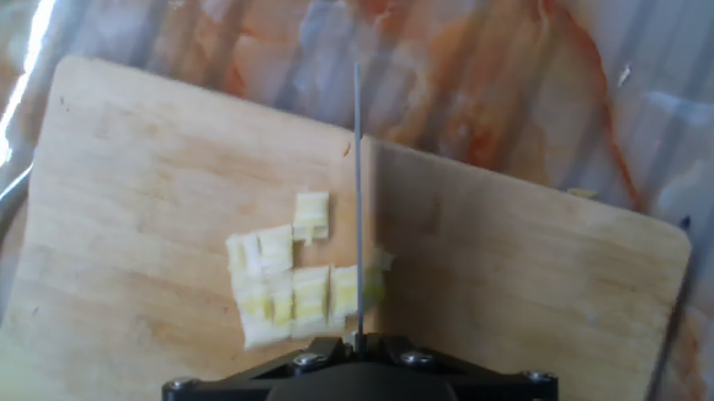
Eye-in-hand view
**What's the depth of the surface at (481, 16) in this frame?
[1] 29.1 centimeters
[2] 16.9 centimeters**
1

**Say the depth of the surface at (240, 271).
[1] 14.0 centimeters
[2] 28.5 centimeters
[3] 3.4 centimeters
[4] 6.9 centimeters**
2

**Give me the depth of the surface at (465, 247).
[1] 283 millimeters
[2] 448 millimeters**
1

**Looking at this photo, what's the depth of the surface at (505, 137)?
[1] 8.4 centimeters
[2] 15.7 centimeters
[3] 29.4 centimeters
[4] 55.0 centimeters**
3

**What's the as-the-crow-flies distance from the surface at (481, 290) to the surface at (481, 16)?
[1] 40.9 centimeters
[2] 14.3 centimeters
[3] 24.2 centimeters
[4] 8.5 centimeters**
2

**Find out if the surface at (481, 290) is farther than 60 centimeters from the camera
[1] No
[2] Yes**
1

